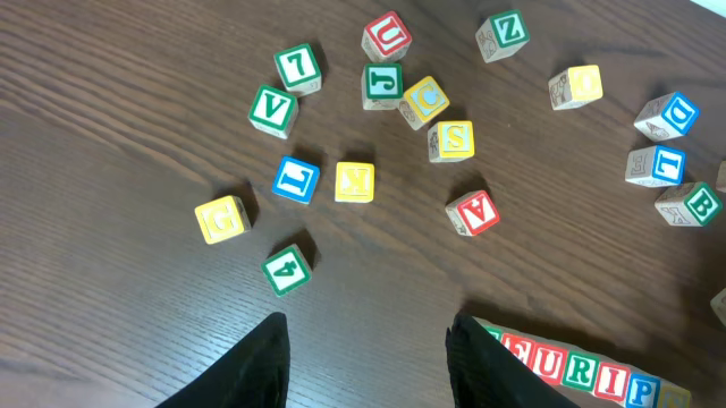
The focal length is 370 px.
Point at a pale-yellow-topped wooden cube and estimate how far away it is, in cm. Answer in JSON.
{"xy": [424, 102], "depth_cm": 30.3}
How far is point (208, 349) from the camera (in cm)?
30.5
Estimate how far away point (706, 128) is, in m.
0.366
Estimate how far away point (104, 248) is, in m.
0.299
